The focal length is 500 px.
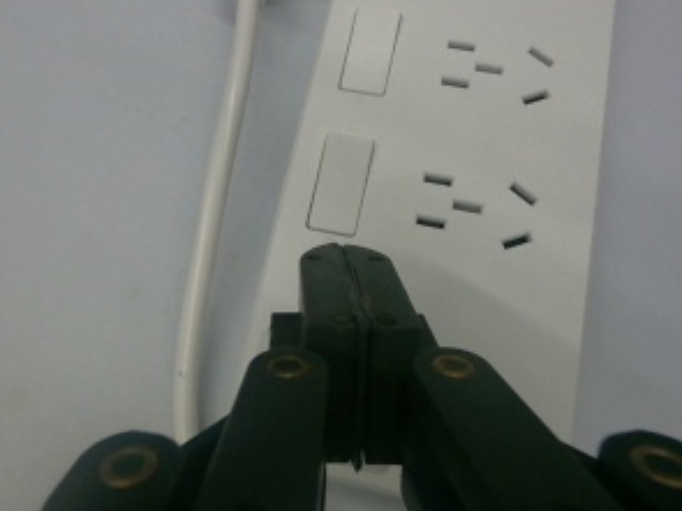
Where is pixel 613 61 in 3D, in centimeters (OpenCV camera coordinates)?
(9.2, -6.6, 17.8)

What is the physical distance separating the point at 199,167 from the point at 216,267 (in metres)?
0.036

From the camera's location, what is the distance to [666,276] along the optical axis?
160 millimetres

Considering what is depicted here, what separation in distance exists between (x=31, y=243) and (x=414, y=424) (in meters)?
0.150

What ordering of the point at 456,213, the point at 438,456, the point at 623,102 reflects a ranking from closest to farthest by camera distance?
the point at 438,456 → the point at 456,213 → the point at 623,102

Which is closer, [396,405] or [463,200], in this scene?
[396,405]

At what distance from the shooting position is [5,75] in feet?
0.590

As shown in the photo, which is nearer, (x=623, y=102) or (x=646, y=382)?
(x=646, y=382)

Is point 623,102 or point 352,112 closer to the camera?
point 352,112

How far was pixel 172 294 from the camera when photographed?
0.521ft

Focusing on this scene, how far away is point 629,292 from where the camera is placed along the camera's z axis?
159mm

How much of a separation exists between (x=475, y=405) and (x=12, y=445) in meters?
0.150

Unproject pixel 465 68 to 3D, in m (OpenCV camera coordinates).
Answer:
(0.036, -0.055, 0.151)

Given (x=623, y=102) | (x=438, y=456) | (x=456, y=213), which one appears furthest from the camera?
(x=623, y=102)

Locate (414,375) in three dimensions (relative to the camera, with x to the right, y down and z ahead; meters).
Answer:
(0.010, 0.017, 0.072)

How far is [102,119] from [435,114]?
0.117 m

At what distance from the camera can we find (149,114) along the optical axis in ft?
0.574

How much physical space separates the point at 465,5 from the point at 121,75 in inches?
4.79

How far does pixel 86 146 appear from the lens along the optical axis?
0.565 feet

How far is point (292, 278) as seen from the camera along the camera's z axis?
5.30 inches

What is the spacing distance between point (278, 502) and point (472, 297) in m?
0.095

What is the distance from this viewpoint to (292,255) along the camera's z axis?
0.136m

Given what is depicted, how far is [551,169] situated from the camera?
143 millimetres
